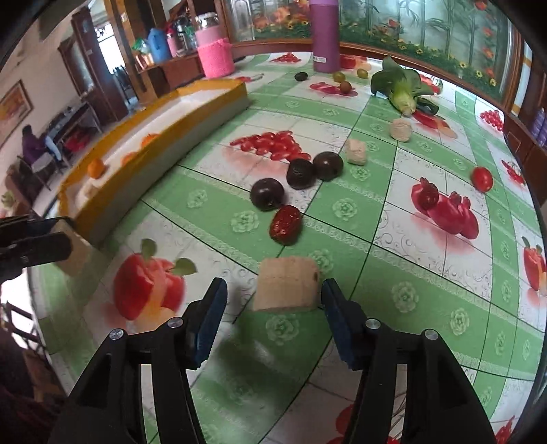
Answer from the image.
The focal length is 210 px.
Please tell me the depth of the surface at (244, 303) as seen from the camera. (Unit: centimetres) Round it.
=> ~13 centimetres
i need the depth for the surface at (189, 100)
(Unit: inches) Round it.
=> ~13 inches
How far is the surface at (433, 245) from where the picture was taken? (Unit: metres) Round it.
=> ~0.13 metres
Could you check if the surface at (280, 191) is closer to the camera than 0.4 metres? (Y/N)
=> Y
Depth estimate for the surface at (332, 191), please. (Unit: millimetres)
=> ~173 millimetres
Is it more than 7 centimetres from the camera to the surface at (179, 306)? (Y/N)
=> Y
